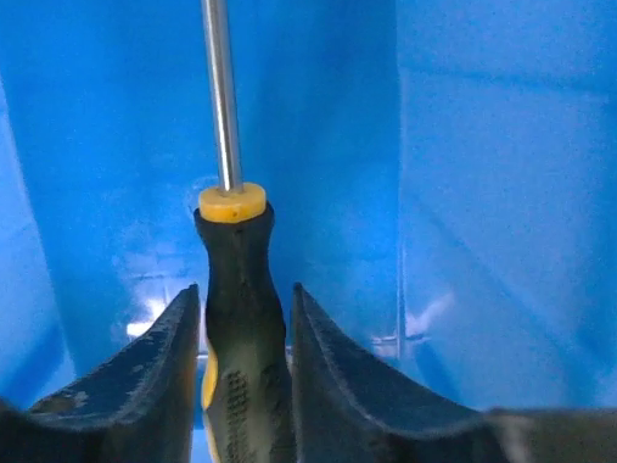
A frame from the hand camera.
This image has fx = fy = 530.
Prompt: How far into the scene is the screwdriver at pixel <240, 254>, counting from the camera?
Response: About 13.3 cm.

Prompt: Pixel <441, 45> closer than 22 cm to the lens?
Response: yes

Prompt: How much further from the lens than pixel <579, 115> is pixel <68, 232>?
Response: It's 7.7 cm deeper.

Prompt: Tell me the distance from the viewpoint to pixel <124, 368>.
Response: The depth is 8.7 cm.

